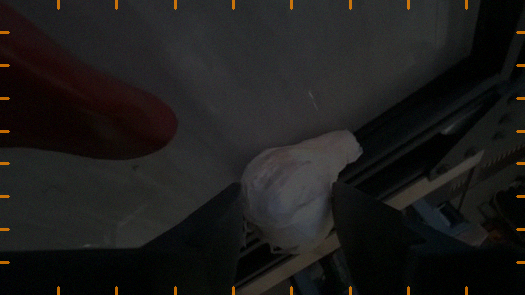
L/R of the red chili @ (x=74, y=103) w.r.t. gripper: left
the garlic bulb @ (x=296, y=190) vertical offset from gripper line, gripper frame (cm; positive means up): 0.6
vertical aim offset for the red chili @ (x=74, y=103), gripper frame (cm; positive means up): 4.5
